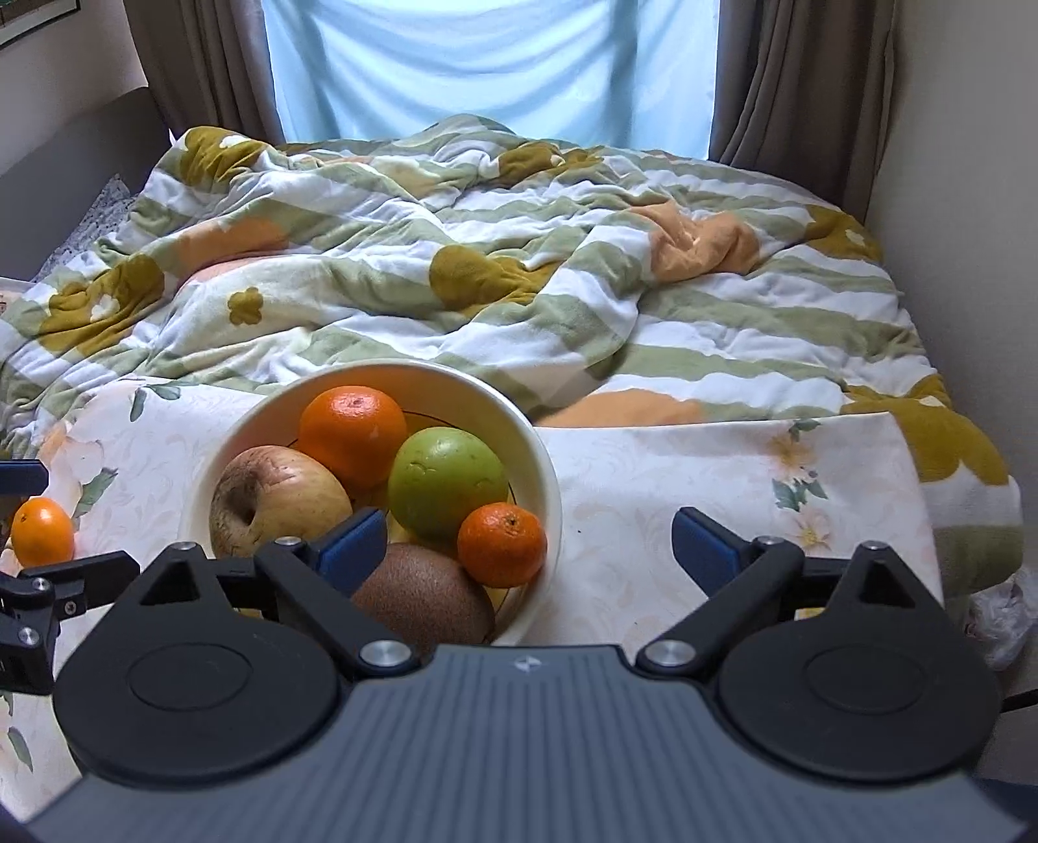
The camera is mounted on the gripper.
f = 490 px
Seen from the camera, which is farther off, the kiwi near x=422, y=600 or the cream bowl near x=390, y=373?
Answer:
The cream bowl
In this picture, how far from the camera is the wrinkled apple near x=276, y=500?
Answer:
17.1 cm
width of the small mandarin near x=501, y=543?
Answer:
3.5 cm
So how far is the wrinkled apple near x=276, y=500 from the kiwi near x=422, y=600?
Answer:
7.0 cm
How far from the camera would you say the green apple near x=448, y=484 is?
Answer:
19.5 cm
